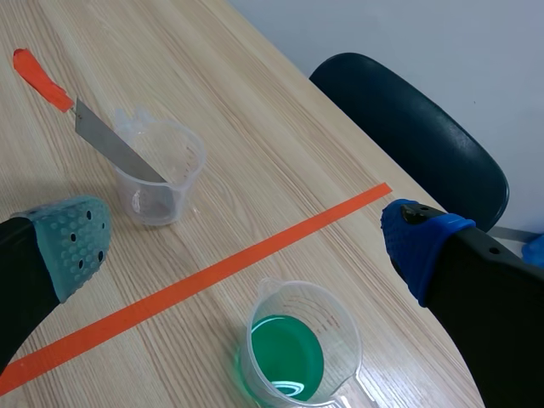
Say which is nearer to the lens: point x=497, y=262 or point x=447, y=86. point x=497, y=262
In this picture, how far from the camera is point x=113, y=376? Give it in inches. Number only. 10.8
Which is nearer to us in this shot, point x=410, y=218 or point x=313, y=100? point x=410, y=218
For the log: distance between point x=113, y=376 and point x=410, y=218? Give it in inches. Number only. 11.2
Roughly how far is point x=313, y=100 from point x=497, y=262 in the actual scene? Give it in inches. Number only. 23.2
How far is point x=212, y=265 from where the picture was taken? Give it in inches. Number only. 14.2
